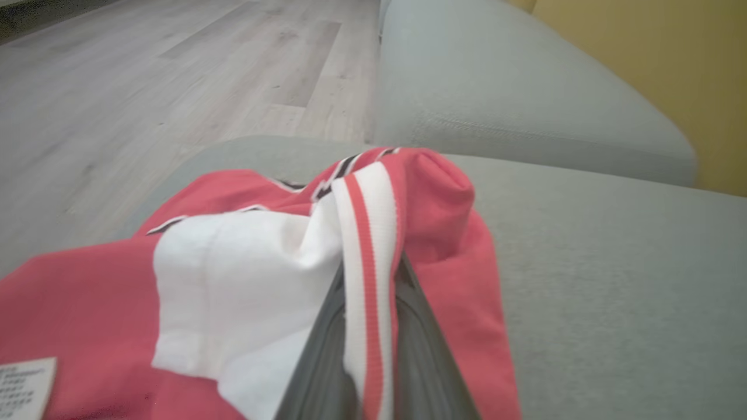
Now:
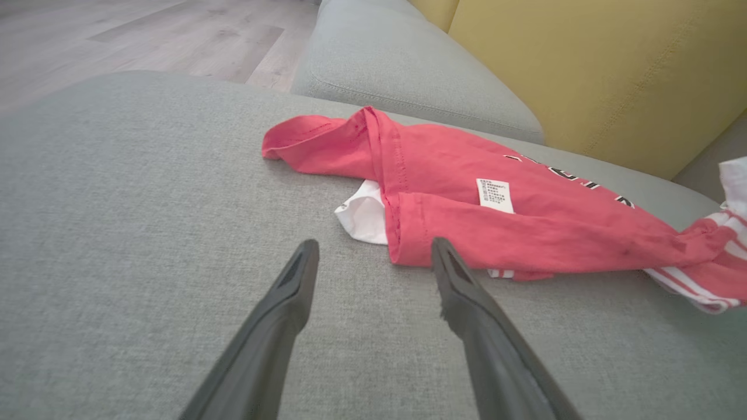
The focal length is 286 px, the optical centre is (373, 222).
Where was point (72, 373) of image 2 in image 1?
out of view
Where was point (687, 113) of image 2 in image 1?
out of view
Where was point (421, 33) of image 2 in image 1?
[518, 26]
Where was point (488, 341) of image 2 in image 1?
on the gripper
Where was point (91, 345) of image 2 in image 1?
out of view
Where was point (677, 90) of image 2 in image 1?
out of view
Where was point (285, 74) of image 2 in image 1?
[350, 77]
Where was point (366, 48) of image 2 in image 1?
[472, 62]
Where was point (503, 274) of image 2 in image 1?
out of view
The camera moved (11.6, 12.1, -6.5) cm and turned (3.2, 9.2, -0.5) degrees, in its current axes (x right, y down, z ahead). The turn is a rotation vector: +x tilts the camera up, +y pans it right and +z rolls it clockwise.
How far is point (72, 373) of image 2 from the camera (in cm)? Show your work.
Match in image 1: out of view, so can't triangulate
Estimated depth ≈ 11.0 cm
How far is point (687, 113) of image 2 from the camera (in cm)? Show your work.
Match in image 1: out of view, so can't triangulate
Estimated depth ≈ 52.6 cm
